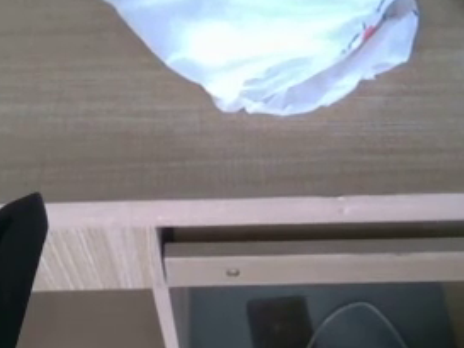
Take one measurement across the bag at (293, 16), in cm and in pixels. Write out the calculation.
Real span ≈ 20.1 cm
Endpoints: (121, 16), (417, 16)
Span in the image = 417 - 121 = 296 px
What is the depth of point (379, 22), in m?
0.37
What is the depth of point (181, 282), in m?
0.45
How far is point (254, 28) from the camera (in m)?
0.33
